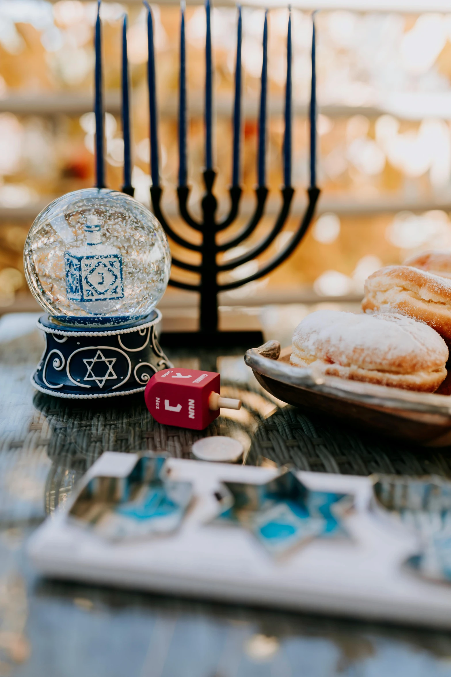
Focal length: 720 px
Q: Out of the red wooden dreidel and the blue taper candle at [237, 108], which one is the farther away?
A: blue taper candle
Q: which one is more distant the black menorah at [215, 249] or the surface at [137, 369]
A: black menorah at [215, 249]
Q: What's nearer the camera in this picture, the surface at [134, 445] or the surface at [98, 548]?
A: surface at [98, 548]
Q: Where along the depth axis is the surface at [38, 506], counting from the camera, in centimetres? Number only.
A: 23.8
